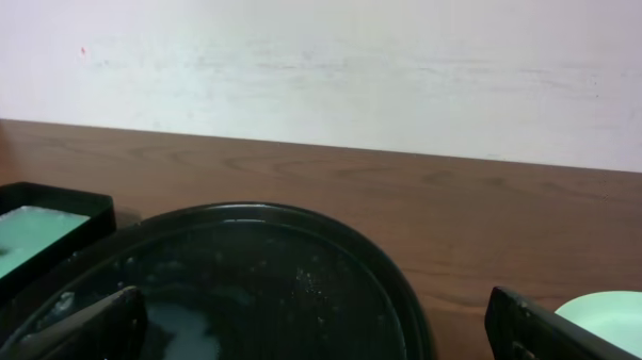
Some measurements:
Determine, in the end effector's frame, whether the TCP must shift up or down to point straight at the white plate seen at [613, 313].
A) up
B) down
B) down
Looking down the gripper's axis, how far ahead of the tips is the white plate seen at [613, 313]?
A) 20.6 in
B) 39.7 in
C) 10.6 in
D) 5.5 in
D) 5.5 in
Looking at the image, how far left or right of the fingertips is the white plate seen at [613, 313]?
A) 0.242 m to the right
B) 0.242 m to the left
A) 0.242 m to the right
